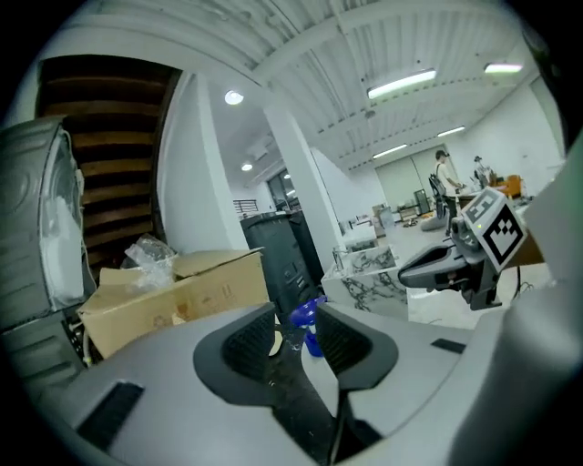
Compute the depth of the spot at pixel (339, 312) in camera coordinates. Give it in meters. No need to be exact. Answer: 0.09 meters.
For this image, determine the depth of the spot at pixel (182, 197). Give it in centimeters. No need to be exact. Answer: 90 centimeters.
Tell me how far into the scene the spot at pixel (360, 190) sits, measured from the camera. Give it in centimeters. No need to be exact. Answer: 508 centimeters.
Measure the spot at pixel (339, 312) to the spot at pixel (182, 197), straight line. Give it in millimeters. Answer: 1270 millimeters.
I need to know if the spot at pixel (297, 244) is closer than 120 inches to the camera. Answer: Yep.
